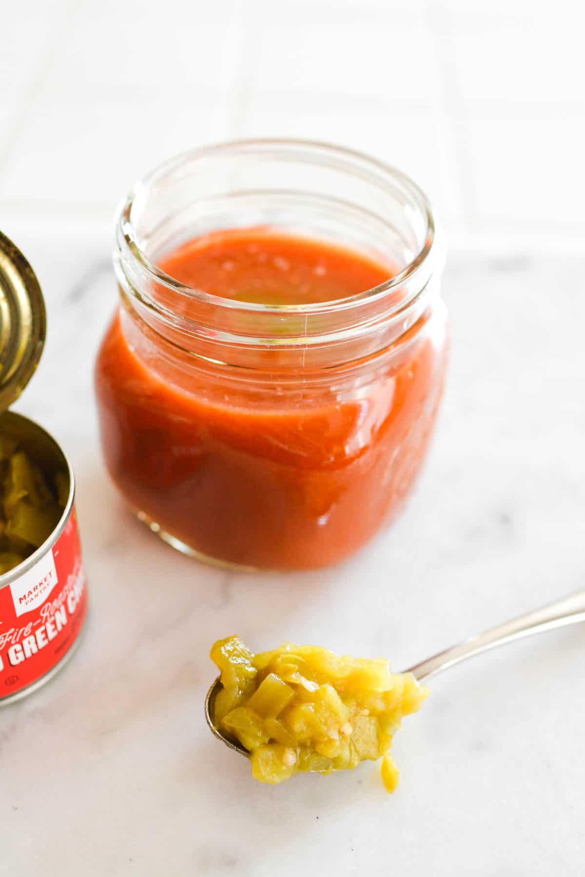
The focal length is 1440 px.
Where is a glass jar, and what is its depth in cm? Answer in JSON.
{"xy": [271, 372], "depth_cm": 35.8}
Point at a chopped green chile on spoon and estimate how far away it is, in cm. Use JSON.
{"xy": [310, 708], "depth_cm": 33.7}
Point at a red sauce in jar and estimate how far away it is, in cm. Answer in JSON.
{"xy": [269, 437], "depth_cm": 36.1}
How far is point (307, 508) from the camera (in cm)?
37.2
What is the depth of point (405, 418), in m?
0.378
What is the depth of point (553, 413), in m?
0.456
